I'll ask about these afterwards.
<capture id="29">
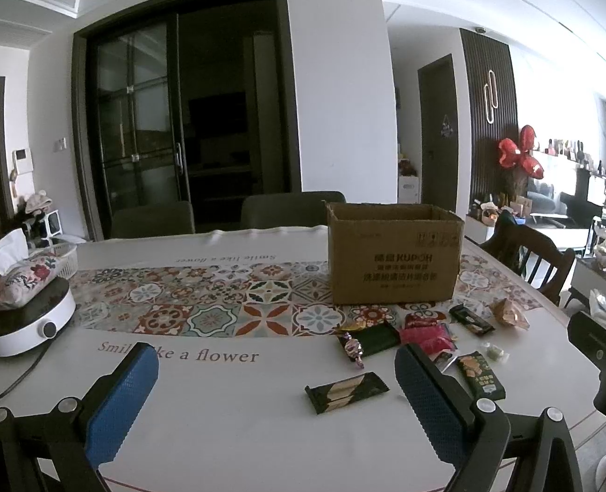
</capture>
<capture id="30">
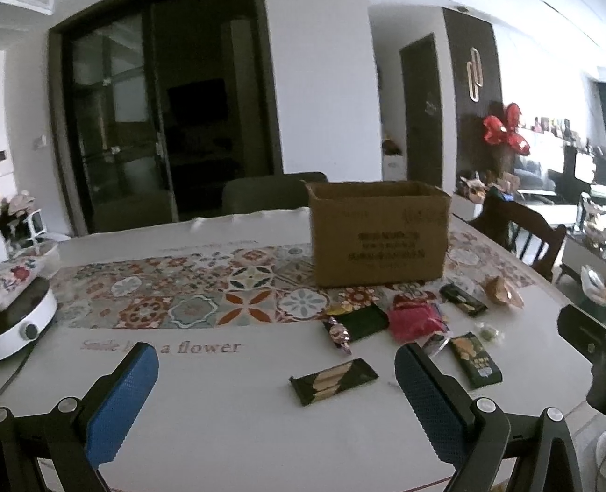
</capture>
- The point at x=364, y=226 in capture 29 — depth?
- Close to 0.439 metres.
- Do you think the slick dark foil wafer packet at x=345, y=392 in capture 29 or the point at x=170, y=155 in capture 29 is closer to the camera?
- The slick dark foil wafer packet at x=345, y=392 in capture 29 is in front.
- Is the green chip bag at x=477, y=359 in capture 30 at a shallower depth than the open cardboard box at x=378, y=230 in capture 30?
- yes
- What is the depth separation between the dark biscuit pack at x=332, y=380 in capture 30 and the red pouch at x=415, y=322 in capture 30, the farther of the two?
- Depth difference is 0.060 metres.
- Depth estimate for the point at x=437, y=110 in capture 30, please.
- Its depth is about 2.660 metres.
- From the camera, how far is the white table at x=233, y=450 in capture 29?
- The camera is 0.228 metres from the white table at x=233, y=450 in capture 29.
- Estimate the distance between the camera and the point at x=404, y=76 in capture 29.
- The depth is 3.532 metres.
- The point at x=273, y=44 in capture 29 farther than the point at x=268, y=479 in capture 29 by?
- Something like 1.305 metres.
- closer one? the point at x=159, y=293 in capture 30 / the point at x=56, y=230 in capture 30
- Pretty sure it's the point at x=159, y=293 in capture 30.
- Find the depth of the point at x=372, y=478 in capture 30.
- I'd estimate 0.182 metres.
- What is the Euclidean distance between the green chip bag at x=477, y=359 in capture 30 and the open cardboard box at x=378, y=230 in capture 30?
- Straight line: 0.240 metres.
